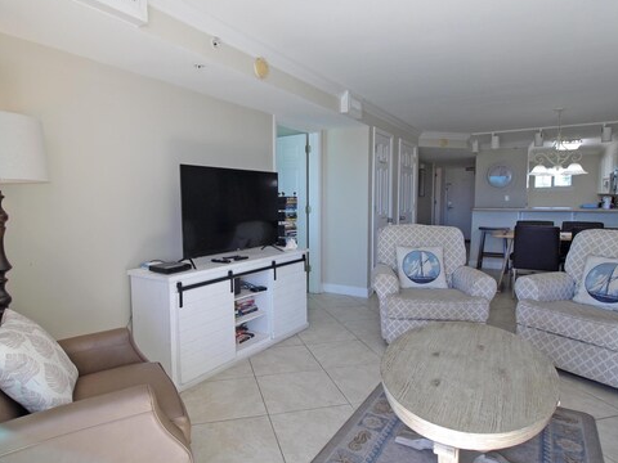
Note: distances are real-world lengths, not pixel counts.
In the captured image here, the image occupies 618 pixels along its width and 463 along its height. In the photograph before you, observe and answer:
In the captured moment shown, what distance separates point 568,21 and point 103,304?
332cm

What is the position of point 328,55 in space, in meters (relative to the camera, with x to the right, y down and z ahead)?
(0.14, -1.30, 3.13)

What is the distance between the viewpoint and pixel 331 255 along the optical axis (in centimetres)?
519

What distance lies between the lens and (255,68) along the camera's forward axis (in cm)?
284

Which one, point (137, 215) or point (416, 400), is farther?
point (137, 215)

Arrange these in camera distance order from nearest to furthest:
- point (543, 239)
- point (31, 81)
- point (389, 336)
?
1. point (31, 81)
2. point (389, 336)
3. point (543, 239)

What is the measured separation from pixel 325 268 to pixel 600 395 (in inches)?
123

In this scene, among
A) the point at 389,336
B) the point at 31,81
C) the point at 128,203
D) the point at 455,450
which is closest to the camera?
the point at 455,450

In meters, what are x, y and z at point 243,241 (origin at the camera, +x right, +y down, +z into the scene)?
(-0.52, 0.08, 3.28)

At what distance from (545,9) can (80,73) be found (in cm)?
268

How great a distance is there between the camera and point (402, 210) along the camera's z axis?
6.42 metres

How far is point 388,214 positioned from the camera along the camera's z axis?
224 inches

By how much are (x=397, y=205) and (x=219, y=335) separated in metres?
3.90

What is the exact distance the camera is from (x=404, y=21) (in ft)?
8.43

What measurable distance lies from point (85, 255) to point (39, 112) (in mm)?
823

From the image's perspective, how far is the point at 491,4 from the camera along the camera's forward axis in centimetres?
240

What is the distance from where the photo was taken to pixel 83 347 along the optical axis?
1.80 m

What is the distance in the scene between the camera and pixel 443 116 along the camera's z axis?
552 centimetres

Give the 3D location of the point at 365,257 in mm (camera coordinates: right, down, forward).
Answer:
(657, 319, 4971)

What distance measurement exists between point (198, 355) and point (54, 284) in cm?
96

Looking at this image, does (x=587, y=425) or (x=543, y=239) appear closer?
(x=587, y=425)

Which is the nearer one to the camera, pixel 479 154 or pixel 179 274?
pixel 179 274

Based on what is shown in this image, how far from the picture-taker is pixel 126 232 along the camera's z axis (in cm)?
266
